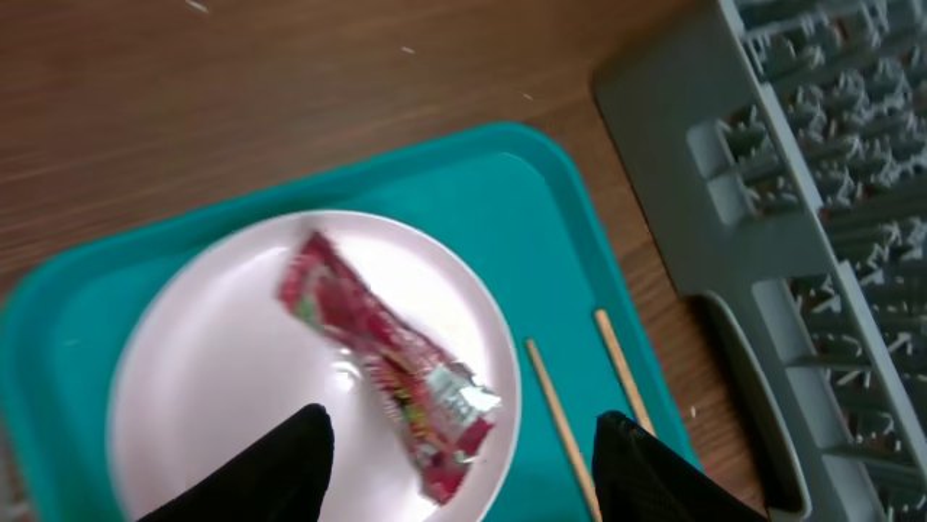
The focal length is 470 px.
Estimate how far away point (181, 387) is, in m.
0.217
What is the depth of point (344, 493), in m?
0.235
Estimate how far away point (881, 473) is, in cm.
24.9
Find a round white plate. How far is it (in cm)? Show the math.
Location: (190, 392)
Opposite edges: (119, 366), (516, 366)
Size in pixels = 516 - 119 = 397 px
Actual size ≈ 18.3 cm
Depth = focal length × actual size / size in pixels = 470 × 18.3 / 397 = 21.7 cm
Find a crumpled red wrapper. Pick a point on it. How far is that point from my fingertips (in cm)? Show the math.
Where the fingertips would meet: at (460, 429), depth ≈ 9.5 cm
Crumpled red wrapper: at (391, 361), depth ≈ 21.5 cm
Ahead = object depth - fingertip depth = 21.5 - 9.5 = 12.0 cm
Right of the fingertips ≈ -3.2 cm
Down from the fingertips ≈ 1.1 cm
Straight-line distance = √(ahead² + right² + down²) = √(12.0² + (-3.2)² + 1.1²) = 12.5 cm
